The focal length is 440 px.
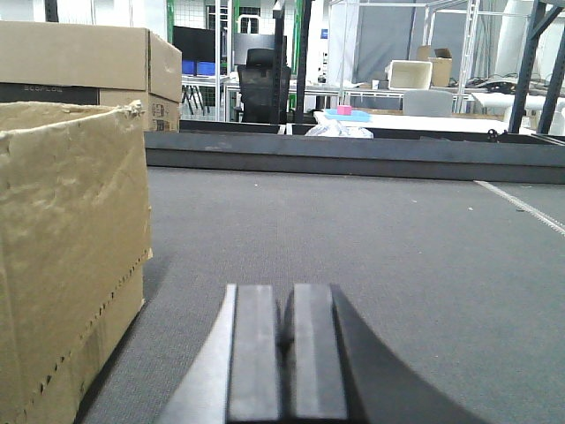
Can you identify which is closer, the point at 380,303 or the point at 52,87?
the point at 380,303

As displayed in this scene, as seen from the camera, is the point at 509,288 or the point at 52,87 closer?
the point at 509,288

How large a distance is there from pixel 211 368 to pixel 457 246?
1.988 feet

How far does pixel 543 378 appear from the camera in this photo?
0.364 metres

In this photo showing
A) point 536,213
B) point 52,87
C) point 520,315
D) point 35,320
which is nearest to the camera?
point 35,320

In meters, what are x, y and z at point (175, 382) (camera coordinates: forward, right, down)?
(0.334, -0.081, 0.141)

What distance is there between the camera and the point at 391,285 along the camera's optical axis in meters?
0.501

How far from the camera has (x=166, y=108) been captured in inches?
42.24

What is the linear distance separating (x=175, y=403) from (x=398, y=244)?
57.6 cm

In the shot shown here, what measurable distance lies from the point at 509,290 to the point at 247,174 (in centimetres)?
58.5

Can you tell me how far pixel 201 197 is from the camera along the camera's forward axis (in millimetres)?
778

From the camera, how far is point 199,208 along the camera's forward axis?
0.721 m

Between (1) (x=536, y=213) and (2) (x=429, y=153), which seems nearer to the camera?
(1) (x=536, y=213)

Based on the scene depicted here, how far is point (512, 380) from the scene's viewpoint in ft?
1.180

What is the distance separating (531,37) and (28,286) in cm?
180.8

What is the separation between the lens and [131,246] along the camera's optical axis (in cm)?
37.7

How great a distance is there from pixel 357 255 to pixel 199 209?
10.99 inches

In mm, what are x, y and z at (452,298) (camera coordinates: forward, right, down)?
(483, 188, 111)

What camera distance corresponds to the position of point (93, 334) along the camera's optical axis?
304 millimetres

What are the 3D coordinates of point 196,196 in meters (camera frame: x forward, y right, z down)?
(0.782, -0.153, -0.001)

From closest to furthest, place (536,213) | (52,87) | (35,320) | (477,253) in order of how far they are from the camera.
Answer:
(35,320) → (477,253) → (536,213) → (52,87)

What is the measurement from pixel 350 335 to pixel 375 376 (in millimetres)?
14

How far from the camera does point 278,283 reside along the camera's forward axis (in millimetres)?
491
